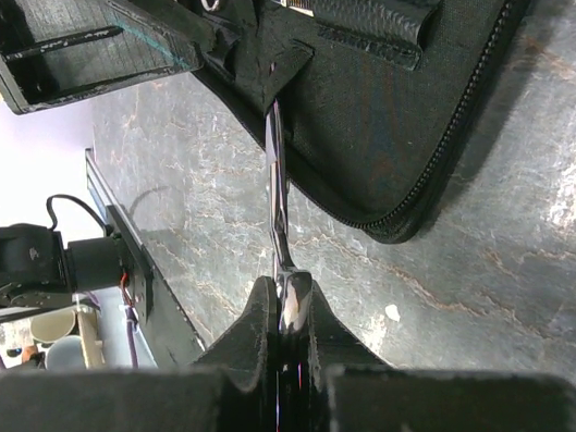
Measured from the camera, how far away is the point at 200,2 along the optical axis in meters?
0.25

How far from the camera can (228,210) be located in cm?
27.5

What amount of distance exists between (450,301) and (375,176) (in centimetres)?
4.9

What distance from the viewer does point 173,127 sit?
34.7 cm

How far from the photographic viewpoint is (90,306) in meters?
0.87

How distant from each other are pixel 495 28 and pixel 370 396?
4.19 inches

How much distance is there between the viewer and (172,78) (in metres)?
0.34

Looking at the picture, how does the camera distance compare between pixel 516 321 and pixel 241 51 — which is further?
pixel 241 51

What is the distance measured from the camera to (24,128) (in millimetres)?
697

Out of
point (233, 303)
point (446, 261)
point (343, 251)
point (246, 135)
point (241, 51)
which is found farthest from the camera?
point (233, 303)

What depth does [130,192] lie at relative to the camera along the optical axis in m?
0.50

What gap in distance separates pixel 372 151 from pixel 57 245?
0.45 metres

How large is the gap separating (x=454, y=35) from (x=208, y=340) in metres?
0.29

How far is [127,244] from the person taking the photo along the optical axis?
50.5 cm

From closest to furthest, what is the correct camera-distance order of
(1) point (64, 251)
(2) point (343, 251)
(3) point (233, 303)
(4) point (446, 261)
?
(4) point (446, 261), (2) point (343, 251), (3) point (233, 303), (1) point (64, 251)

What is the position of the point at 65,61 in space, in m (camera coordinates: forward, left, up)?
(0.197, 0.101, 0.071)

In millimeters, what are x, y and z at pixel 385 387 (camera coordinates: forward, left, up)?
(32, -8, -13)

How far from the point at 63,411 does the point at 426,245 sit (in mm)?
128

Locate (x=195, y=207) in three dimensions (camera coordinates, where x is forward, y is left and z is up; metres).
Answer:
(0.324, 0.070, 0.006)

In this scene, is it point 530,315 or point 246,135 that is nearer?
point 530,315

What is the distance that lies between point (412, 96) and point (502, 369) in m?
0.09

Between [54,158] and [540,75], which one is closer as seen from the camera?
[540,75]

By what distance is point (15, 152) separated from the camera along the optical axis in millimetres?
704
